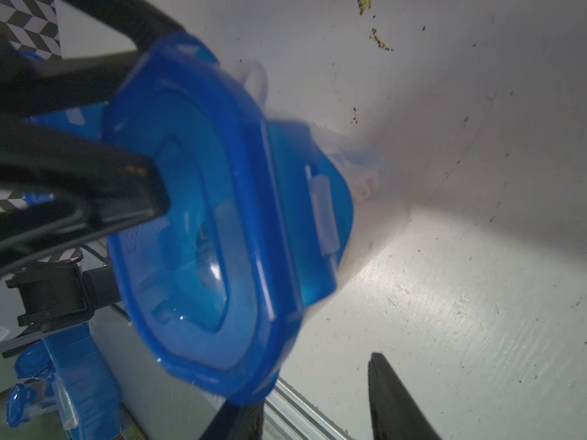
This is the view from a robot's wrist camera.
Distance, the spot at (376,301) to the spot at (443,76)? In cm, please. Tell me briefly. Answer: The distance of the spot at (376,301) from the spot at (443,76) is about 14.4 centimeters.
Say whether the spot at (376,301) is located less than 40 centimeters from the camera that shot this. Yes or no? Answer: Yes
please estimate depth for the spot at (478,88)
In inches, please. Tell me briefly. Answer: In camera coordinates, the spot at (478,88) has a depth of 5.3 inches.
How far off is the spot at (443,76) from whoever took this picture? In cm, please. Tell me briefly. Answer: The spot at (443,76) is at a depth of 14.3 centimeters.
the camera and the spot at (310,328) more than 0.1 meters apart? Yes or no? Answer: Yes
